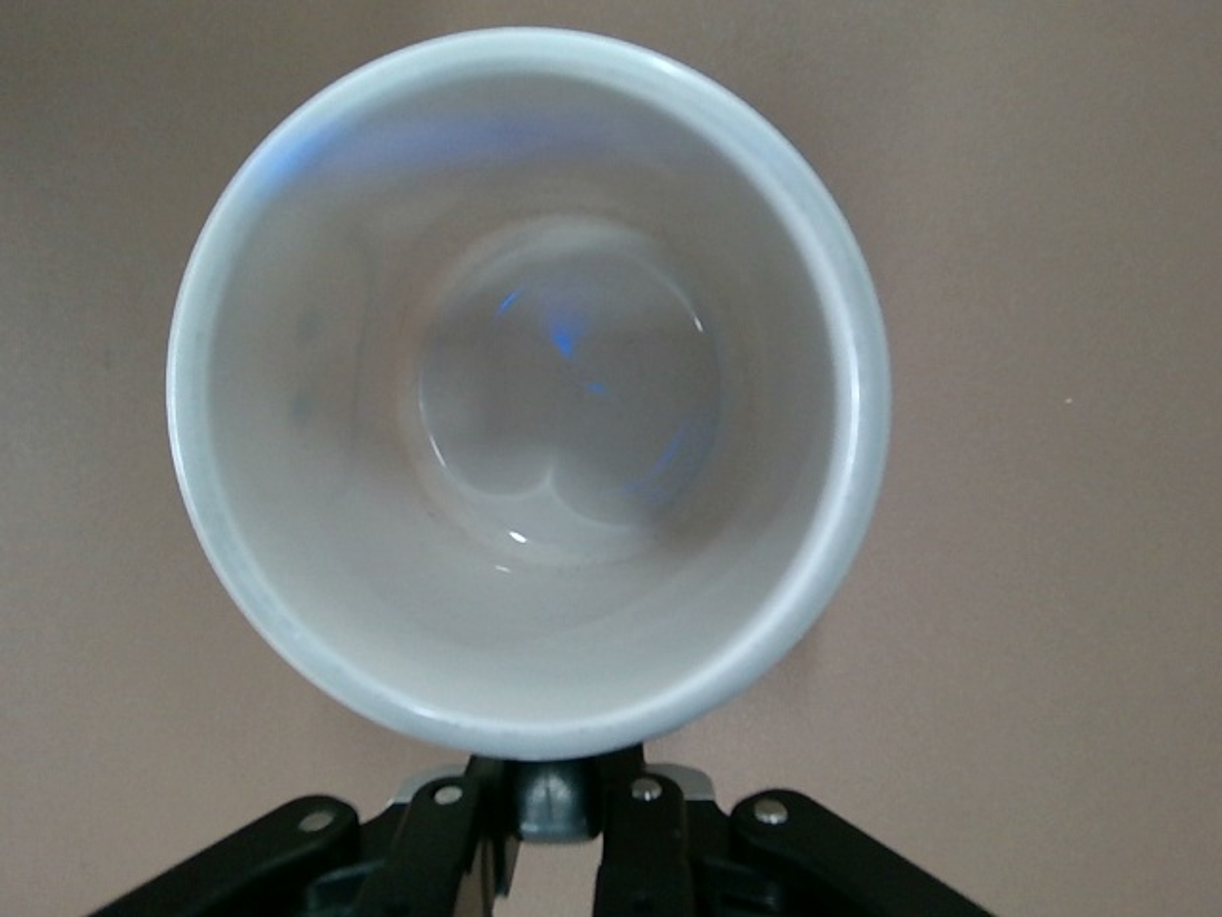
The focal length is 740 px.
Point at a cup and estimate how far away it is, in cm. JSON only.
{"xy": [527, 348], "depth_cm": 17.9}
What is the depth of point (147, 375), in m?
0.18
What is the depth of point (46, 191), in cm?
18.0
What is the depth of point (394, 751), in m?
0.19
